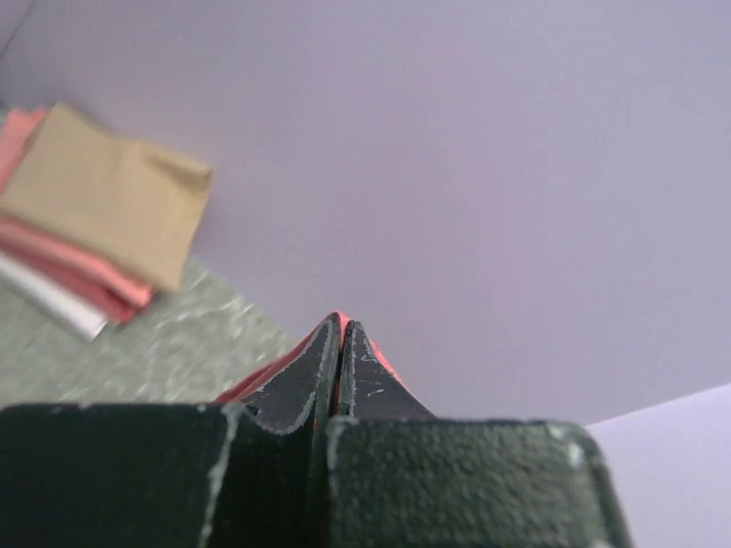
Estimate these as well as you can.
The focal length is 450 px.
Point [139, 388] — depth? Measure in centimeters. Reply in plain English. -> The depth of point [139, 388] is 59.8 cm.
What's nearer the camera in this picture, point [109, 224] or point [177, 371]? Reply in plain English. -> Out of point [109, 224] and point [177, 371], closest to the camera is point [109, 224].
Estimate how far from the lens point [561, 188] is. Measure in centimeters. Reply in plain English. -> The depth of point [561, 188] is 64.1 cm.
In this image, is point [407, 167] over 30 cm away from the camera? -> yes
Tell me the distance from the viewpoint to point [298, 508]. Measure in centimeters. Reply in plain English. -> The z-distance from the camera to point [298, 508] is 6.2 cm.
Compute the depth of point [616, 309] in camera coordinates. Measure in centimeters. Reply in plain English. -> The camera sees point [616, 309] at a depth of 77.2 cm.
